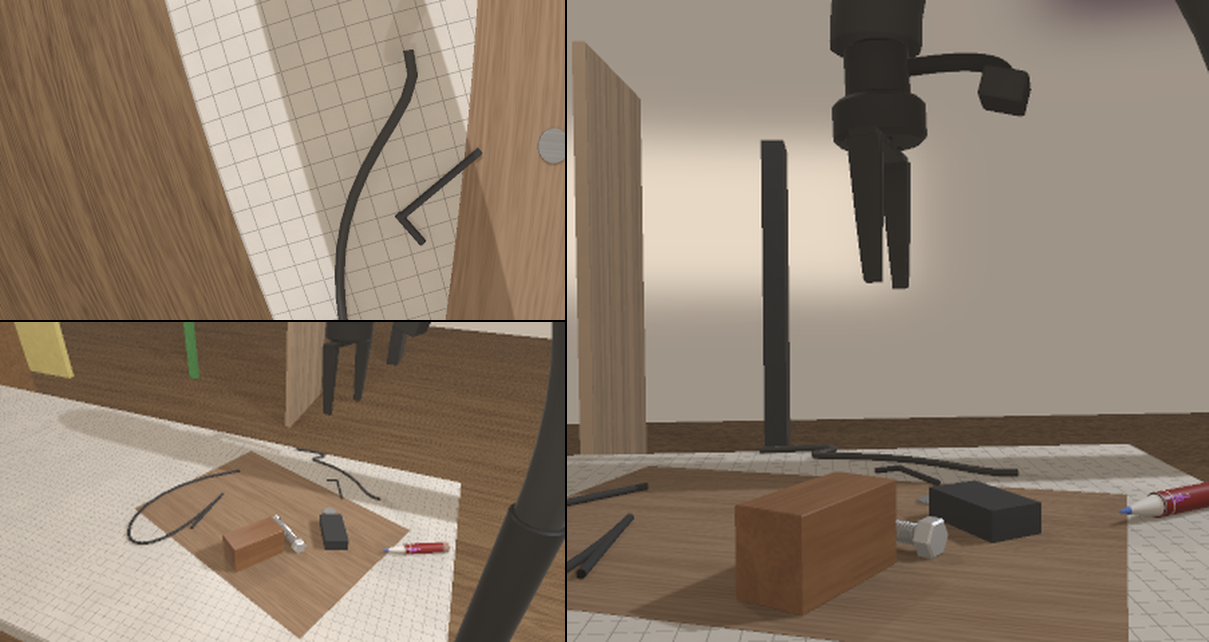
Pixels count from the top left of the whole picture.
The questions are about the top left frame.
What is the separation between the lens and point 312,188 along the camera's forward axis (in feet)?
0.940

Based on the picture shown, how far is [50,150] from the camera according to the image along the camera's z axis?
98.9 cm

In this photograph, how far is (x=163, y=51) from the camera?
92.7cm

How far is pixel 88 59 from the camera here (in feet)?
3.112

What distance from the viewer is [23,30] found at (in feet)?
3.144

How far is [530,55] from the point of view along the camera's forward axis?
0.258 meters

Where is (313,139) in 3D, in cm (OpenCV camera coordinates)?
(1.7, -1.1, 28.2)

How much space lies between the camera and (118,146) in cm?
96.7

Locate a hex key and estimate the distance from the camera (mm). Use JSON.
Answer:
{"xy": [430, 193], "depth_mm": 274}

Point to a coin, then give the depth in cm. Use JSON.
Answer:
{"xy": [553, 144], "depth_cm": 26.2}

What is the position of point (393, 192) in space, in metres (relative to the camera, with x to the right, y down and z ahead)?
(0.062, 0.018, 0.281)

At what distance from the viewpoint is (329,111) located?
0.914 feet
